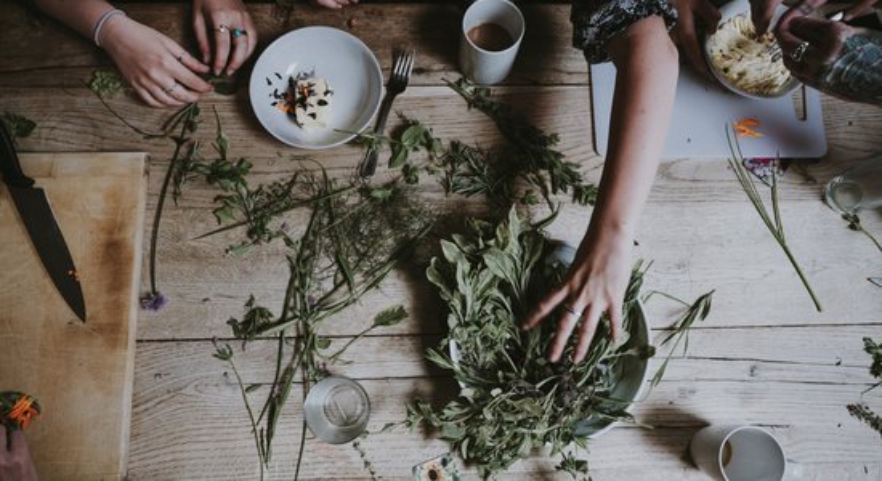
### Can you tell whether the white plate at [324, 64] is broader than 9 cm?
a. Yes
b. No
a. Yes

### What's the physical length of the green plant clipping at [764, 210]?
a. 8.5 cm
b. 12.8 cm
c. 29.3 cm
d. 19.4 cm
c. 29.3 cm

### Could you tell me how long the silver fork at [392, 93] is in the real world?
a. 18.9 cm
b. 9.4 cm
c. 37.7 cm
a. 18.9 cm

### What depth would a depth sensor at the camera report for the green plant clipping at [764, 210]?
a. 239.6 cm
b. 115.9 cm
b. 115.9 cm

